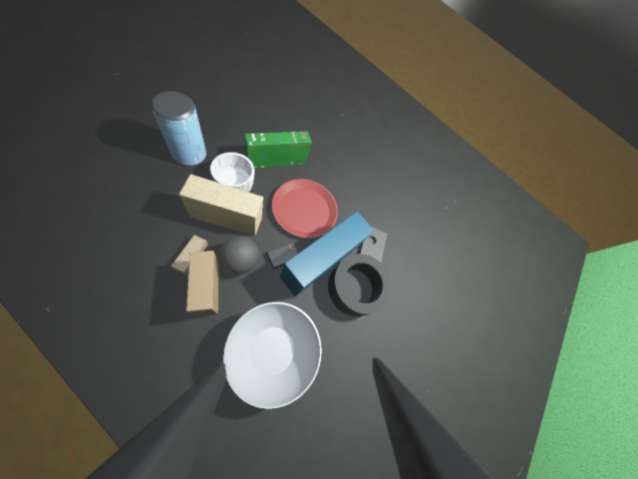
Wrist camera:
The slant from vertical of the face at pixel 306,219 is 90°.
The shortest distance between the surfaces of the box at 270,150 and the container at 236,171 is 0.7 cm.
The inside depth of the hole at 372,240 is 0.9 cm.
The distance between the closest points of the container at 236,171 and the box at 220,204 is 2.2 cm.
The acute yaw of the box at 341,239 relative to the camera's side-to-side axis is 41°.
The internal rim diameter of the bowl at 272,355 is 13.8 cm.
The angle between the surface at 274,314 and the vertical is 37°.
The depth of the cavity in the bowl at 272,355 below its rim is 5.1 cm.
